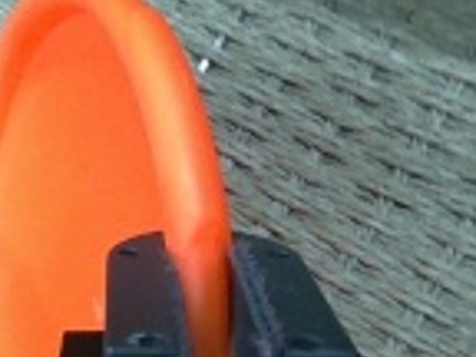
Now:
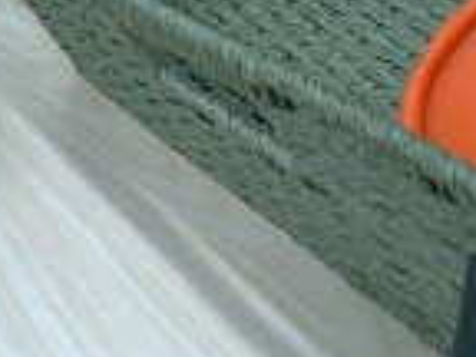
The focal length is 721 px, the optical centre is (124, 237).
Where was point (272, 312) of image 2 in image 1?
out of view
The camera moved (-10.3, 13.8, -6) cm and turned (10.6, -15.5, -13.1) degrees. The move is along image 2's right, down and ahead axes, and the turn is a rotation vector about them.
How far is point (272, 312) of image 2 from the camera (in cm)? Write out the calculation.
Same point in image 1: out of view, so can't triangulate
Estimated depth: about 28.5 cm
